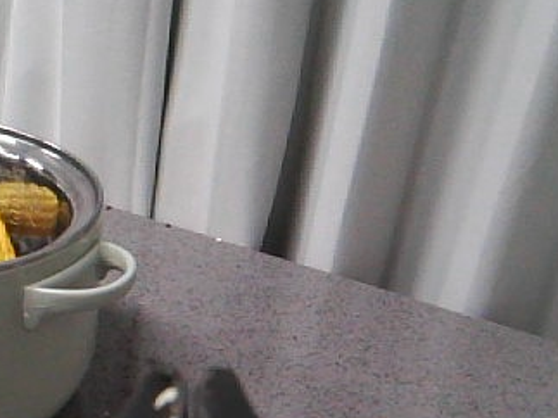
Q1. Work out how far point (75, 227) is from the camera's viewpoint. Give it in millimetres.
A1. It's roughly 470 millimetres from the lens.

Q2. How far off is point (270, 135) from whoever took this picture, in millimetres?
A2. 766 millimetres, roughly.

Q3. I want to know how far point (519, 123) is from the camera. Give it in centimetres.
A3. About 69 centimetres.

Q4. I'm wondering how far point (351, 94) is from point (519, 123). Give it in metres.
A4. My estimate is 0.13 metres.

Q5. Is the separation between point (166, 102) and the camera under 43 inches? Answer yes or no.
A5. Yes

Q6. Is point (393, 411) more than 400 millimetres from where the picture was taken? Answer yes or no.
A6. Yes

